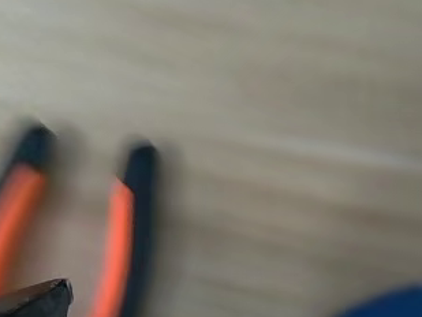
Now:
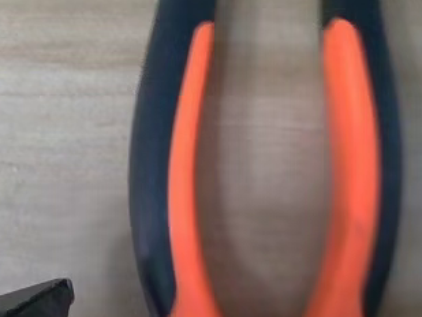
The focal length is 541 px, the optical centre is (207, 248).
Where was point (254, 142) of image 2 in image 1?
[57, 252]
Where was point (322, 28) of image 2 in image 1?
[117, 182]
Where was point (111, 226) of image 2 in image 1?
out of view
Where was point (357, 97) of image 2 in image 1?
[122, 231]
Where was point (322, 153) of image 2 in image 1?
[104, 267]
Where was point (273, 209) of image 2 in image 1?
hidden
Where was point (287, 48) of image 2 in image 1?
[96, 192]
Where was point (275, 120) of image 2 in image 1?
[75, 239]
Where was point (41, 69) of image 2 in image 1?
out of view
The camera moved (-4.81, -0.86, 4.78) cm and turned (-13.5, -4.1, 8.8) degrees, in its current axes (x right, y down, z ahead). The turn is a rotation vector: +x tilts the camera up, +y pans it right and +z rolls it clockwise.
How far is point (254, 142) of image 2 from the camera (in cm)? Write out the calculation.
Same point in image 1: (57, 252)
Lens distortion: small
Corrected for the turn = (57, 252) rotated by (13.5, 4.1, -8.8) degrees = (88, 144)
Shift in x = 88 - 254 = -166 px
Pixels from centre = 88 - 207 = -119 px
Depth = (focal length * move right - pixels from centre * move ahead) / shift = (541 * (-4.81) - (-119) * 4.78) / (-166) = (-2602.21 - (-568.82)) / (-166) = -2033.39 / (-166) = 12.2 cm
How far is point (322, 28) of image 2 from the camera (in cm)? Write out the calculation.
Same point in image 1: (117, 182)
Lens distortion: small
Corrected for the turn = (117, 182) rotated by (13.5, 4.1, -8.8) degrees = (133, 61)
Shift in x = 133 - 322 = -189 px
Pixels from centre = 133 - 207 = -74 px
Depth = (focal length * move right - pixels from centre * move ahead) / shift = (541 * (-4.81) - (-74) * 4.78) / (-189) = (-2602.21 - (-353.72)) / (-189) = -2248.49 / (-189) = 11.9 cm
